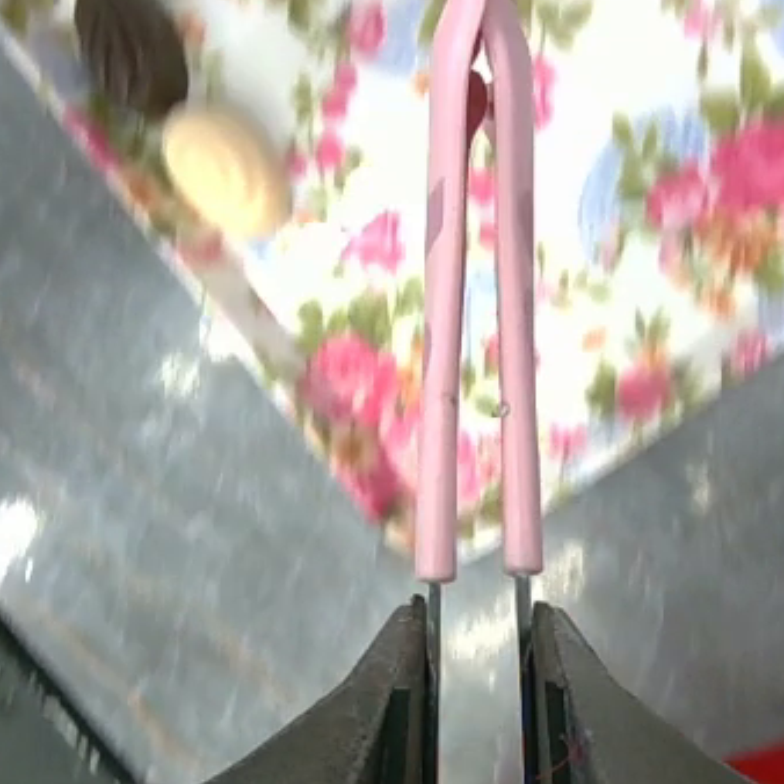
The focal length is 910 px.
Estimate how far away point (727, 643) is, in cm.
26.5
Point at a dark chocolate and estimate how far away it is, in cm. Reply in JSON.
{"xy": [131, 40], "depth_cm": 23.1}
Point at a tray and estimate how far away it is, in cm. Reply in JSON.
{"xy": [778, 177], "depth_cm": 22.8}
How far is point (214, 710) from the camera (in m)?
0.296
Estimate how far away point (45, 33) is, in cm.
24.1
